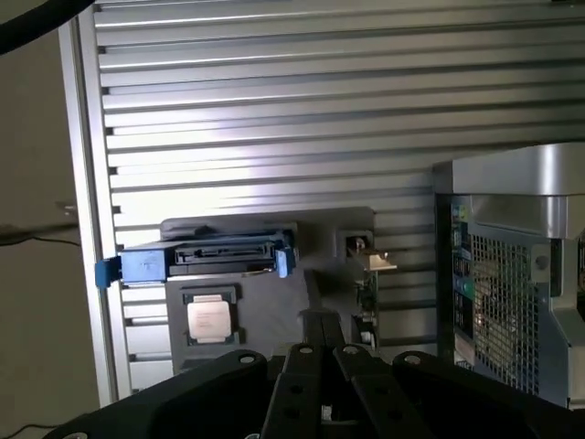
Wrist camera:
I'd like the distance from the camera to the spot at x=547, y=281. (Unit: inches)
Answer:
8.7 inches
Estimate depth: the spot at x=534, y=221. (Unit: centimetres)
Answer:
22.4 centimetres
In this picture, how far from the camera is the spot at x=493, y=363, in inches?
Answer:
11.6 inches
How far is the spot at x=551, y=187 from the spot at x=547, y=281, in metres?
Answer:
0.060 metres
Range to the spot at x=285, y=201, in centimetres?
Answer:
37.0 centimetres
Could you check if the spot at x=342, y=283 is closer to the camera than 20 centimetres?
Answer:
Nope
